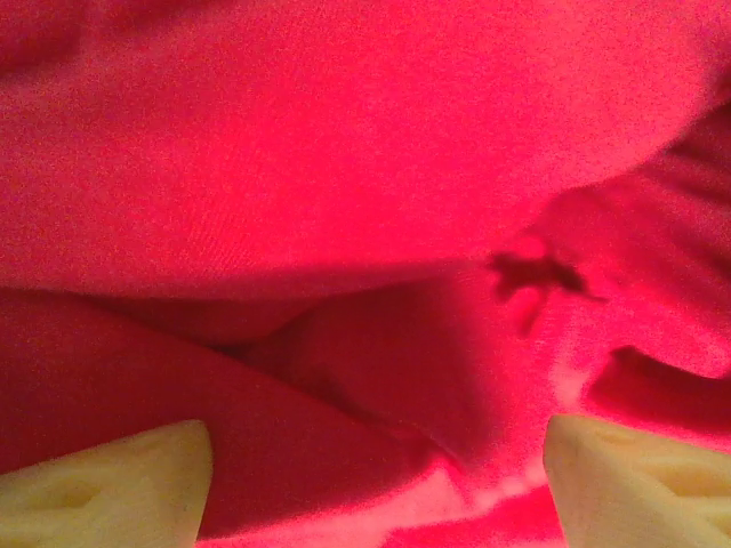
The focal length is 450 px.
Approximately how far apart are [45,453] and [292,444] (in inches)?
1.92

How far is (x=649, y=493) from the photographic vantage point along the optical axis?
0.202ft

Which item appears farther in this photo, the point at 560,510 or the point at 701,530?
the point at 560,510

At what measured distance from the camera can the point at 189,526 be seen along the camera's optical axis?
8.5cm

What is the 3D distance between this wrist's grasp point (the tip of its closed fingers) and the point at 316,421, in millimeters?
14

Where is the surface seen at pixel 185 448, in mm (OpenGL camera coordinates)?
(-34, -32, -83)

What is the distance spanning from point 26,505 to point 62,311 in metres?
0.039

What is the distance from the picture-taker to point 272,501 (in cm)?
9.2

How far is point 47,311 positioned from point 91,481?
0.123 feet

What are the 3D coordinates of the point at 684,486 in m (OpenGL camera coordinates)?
(0.051, -0.034, -0.071)

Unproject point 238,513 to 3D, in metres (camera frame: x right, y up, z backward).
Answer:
(-0.027, -0.049, -0.091)

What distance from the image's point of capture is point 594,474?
2.95 inches

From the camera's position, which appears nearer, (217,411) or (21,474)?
(21,474)

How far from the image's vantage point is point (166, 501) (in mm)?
76

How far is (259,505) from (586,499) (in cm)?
6.3

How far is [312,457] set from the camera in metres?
0.095

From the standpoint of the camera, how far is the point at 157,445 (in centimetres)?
7.8

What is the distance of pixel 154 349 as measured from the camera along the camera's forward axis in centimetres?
9.6

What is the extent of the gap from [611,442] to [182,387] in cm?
8.4

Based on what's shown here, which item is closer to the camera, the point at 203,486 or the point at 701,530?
the point at 701,530

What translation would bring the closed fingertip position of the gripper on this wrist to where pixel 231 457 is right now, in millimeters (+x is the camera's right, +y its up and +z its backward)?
(-31, -5, -1)

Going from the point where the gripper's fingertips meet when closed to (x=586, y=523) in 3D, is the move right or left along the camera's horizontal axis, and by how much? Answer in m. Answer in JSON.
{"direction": "right", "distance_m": 0.037}

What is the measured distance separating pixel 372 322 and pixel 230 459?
0.145 feet

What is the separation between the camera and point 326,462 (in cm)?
9.5
